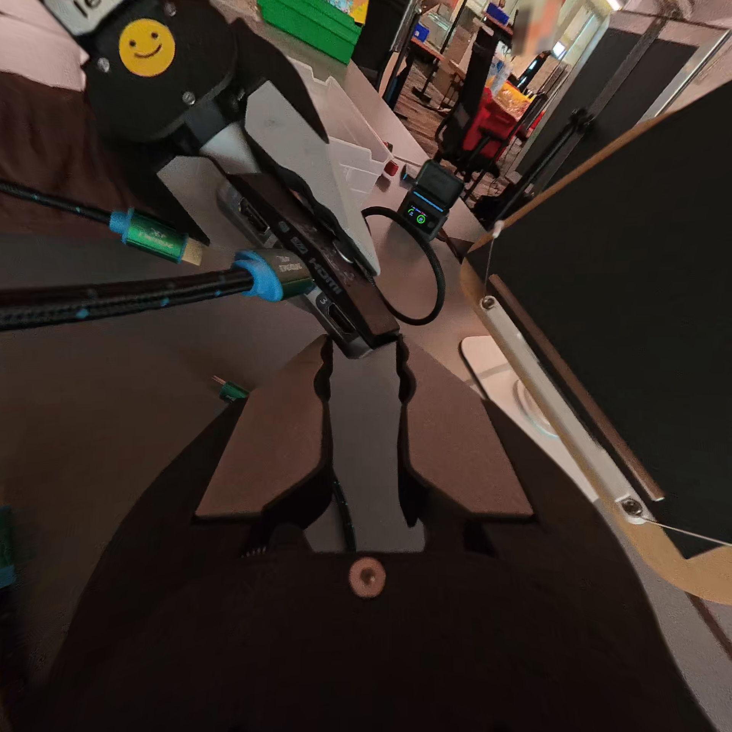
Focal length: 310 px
From the look of it, the point at <649, 641> is 0.046 meters from the camera.
The estimated depth of the point at <731, 352> from the camera is 0.212 meters.
The range from the camera to the point at <73, 443> is 0.176 meters.
